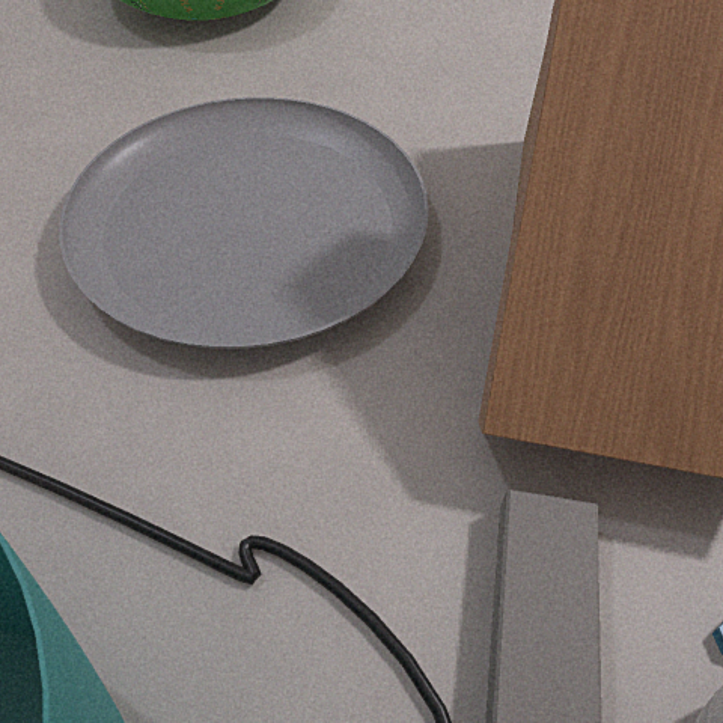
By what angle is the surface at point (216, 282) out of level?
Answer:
0°
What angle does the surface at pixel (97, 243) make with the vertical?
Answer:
66°
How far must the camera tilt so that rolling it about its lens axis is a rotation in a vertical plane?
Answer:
53°
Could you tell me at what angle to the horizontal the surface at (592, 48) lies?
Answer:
39°
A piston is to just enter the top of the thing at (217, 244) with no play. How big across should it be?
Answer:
7 inches
